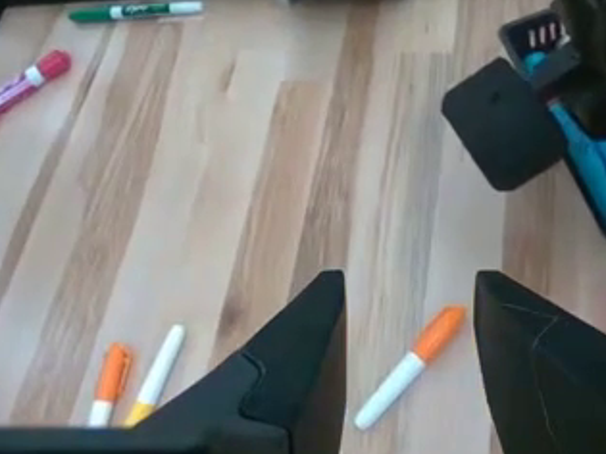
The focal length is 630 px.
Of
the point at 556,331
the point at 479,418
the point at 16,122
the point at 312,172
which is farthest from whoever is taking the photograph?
the point at 16,122

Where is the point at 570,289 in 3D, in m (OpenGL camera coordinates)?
(0.154, -0.036, -0.351)

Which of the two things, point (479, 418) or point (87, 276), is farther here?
point (87, 276)

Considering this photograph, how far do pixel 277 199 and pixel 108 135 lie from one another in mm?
167

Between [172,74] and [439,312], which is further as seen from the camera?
[172,74]

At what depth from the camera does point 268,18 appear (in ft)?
1.678

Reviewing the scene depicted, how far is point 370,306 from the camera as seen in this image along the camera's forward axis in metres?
0.386

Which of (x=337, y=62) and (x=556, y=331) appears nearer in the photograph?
(x=556, y=331)

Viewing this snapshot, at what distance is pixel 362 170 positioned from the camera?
0.426 m

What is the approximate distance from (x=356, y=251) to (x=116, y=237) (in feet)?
0.598

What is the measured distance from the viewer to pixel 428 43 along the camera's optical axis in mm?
451

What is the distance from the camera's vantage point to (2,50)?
59.8 cm

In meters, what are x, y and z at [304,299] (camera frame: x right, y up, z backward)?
(0.000, -0.011, -0.094)

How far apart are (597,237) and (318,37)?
260 mm

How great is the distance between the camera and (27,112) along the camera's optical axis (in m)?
0.551

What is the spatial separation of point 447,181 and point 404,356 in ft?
0.382

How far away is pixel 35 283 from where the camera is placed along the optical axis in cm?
47.3

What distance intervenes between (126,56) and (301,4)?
0.527 ft

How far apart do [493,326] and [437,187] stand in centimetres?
31.8

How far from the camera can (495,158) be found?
270mm

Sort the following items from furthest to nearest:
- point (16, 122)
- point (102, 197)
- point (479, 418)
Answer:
point (16, 122) → point (102, 197) → point (479, 418)

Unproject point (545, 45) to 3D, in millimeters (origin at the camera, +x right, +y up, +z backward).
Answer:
(156, 117, -382)

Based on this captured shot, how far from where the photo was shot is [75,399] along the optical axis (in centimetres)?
42.3
